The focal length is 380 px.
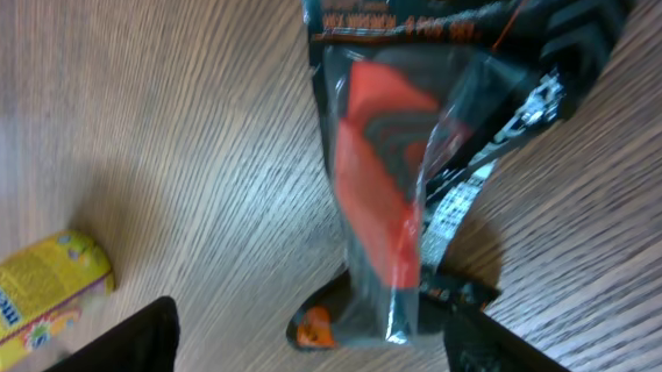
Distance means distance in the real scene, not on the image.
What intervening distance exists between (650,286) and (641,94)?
54 mm

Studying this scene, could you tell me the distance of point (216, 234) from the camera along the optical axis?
18.2 cm

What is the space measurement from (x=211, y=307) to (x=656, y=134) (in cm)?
20.2

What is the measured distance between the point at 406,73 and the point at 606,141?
2.14 inches

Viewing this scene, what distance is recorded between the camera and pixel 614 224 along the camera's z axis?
10.7cm

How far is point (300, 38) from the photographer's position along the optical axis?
0.125 m

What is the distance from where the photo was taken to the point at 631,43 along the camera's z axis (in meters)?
0.091

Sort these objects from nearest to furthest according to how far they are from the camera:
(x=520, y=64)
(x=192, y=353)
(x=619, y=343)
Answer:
(x=520, y=64), (x=619, y=343), (x=192, y=353)

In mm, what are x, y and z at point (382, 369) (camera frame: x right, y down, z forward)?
(22, 80, 168)

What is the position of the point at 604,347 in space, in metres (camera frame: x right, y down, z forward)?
(0.085, 0.050, 0.122)

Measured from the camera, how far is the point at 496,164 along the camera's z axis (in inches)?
4.49

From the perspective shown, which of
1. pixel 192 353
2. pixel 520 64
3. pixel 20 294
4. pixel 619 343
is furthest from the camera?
pixel 192 353

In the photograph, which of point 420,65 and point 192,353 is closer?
point 420,65

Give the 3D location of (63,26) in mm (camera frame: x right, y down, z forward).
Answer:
(-131, -78, 174)

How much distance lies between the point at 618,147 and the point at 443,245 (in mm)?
55

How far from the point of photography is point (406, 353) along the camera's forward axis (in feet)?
0.520

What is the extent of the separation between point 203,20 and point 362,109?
3.04 inches

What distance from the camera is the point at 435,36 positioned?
10.1cm

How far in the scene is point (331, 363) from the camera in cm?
18.2

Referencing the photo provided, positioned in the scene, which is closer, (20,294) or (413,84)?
(413,84)

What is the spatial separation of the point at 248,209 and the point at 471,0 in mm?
116

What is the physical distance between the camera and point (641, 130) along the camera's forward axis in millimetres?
96

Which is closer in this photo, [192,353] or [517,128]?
[517,128]
